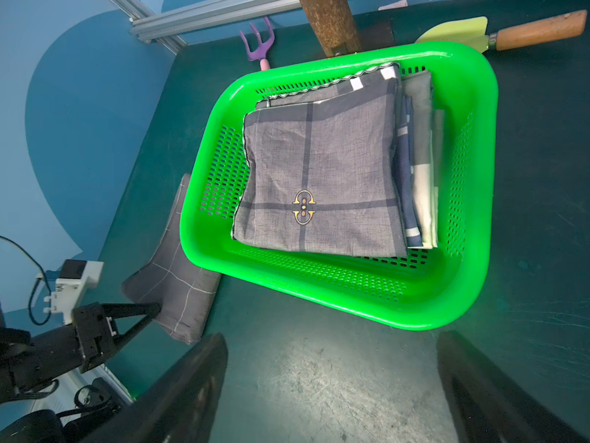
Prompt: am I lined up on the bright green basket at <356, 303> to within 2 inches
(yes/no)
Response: no

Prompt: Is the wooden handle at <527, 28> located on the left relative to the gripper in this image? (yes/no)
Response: no

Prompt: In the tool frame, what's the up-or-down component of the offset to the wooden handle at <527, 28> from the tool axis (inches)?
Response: up: 5.6 inches

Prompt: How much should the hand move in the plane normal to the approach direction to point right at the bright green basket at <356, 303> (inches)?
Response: right: 1.1 inches, then down: 3.1 inches

